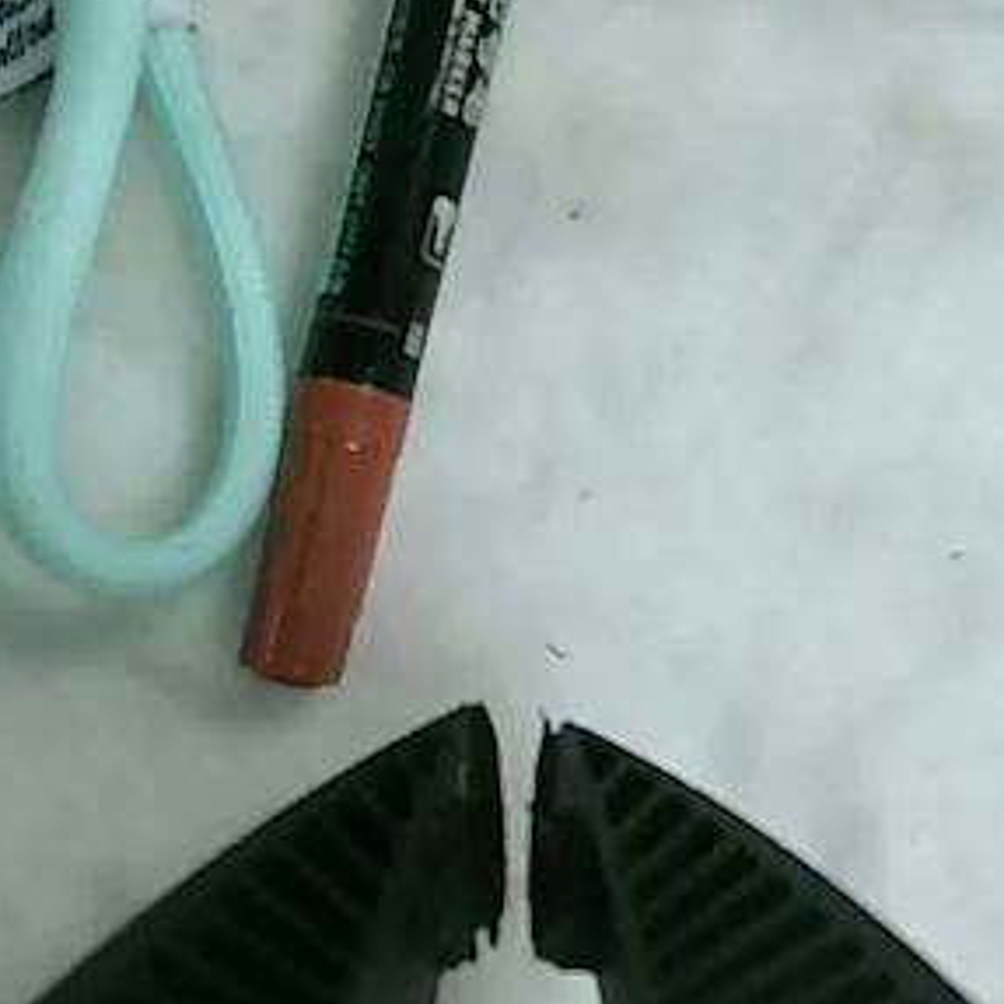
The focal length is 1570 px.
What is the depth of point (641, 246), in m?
0.167
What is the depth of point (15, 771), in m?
0.148
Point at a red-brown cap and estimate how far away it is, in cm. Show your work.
Pixel: (323, 543)
Endpoints: (285, 684), (358, 384)
Span in pixels = sqrt((358 - 285)^2 + (684 - 384)^2) = 309 px
Actual span ≈ 2.9 cm
Depth = focal length * actual span / span in pixels = 1570 * 2.9 / 309 = 14.7 cm
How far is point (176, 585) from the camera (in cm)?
14.9
